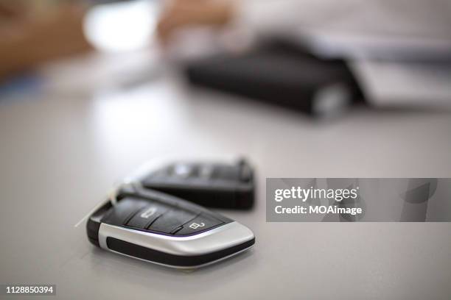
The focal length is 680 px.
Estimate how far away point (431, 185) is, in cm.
34.7
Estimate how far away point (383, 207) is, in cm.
33.5
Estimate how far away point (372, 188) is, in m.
0.352
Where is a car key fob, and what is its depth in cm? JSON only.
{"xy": [166, 229], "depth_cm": 29.8}
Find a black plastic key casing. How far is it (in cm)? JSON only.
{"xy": [206, 183], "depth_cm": 34.4}
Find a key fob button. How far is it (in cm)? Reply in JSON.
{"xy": [198, 224], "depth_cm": 30.2}
